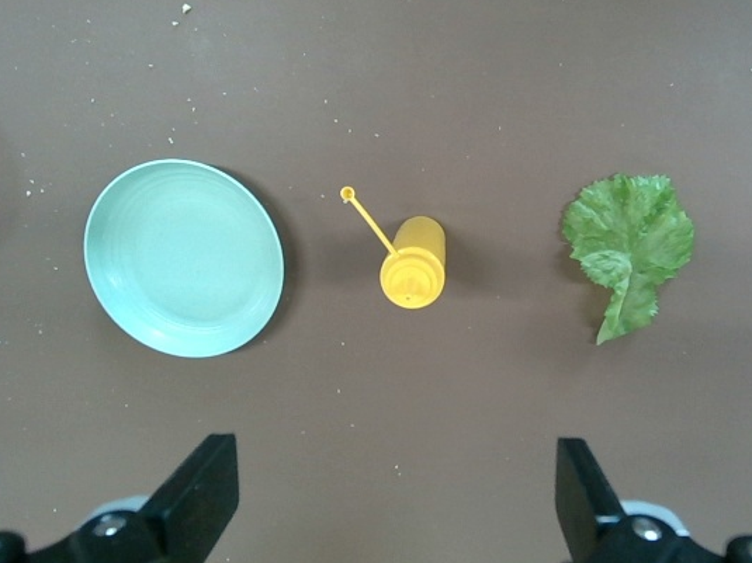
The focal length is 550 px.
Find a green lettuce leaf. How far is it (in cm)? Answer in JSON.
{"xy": [626, 228], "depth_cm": 51.8}
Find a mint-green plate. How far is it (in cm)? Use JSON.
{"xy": [183, 246], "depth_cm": 54.2}
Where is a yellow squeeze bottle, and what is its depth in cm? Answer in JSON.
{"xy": [413, 277], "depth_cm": 38.9}
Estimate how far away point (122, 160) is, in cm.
53.2
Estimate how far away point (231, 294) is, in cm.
55.1
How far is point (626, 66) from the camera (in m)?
0.494
